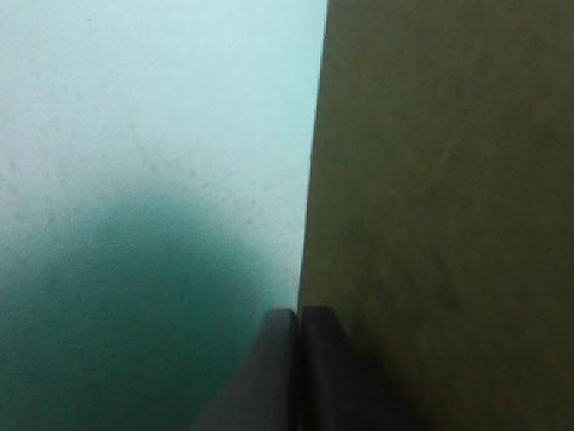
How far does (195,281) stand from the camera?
385mm

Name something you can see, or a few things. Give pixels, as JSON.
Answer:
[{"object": "board", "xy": [493, 177]}]

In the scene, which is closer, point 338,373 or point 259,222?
point 338,373

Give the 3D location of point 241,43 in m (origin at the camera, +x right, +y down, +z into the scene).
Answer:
(-0.036, -0.137, 0.472)

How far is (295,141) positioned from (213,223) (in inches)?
4.60

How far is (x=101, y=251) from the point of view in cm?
34.9

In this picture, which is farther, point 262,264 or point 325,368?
point 262,264

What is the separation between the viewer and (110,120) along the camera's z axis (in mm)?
374

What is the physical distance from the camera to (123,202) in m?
0.365

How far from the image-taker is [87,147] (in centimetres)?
35.9

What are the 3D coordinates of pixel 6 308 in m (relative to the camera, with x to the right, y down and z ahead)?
(-0.142, 0.047, 0.308)

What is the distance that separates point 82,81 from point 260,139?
14.1 cm

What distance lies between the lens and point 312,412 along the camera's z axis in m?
0.094

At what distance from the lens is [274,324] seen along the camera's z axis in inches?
4.24

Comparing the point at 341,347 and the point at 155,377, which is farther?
the point at 155,377

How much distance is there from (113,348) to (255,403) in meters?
0.277

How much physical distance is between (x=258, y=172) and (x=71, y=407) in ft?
0.677

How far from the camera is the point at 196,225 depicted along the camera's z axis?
39.7cm
